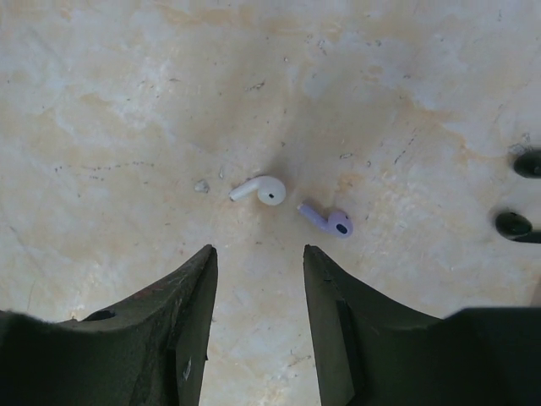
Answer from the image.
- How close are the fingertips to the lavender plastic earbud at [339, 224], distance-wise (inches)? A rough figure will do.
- 2 in
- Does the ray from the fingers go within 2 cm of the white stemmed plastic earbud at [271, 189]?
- yes
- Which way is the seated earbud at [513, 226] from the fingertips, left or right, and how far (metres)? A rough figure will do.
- 0.13 m right
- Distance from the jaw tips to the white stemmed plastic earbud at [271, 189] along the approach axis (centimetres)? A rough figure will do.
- 4 cm
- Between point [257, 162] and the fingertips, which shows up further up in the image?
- point [257, 162]
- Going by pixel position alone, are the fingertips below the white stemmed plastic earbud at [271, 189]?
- yes
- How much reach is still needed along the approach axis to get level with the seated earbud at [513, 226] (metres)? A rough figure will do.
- 0.02 m
